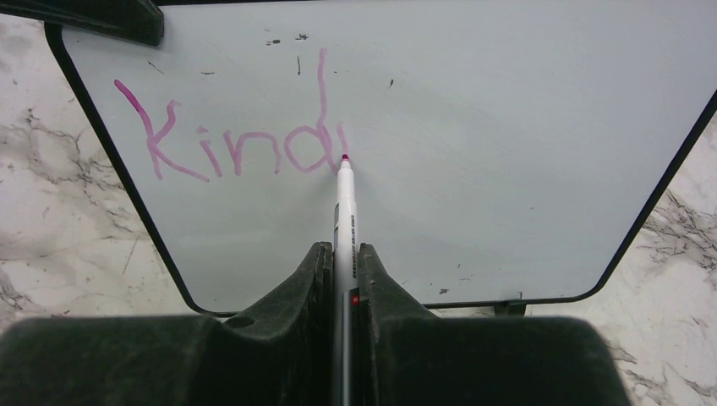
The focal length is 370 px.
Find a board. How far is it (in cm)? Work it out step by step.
Location: (514, 112)
Edge pixels: (112, 161), (691, 145)
Size in the image = √((691 - 112)² + (161 - 145)²) = 579 px
True size ≈ 30.1 cm
Distance from the camera = focal length × true size / size in the image = 370 × 30.1 / 579 = 19.2 cm
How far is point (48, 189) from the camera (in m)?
0.309
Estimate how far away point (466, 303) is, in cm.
27.3
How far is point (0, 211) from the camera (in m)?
0.303
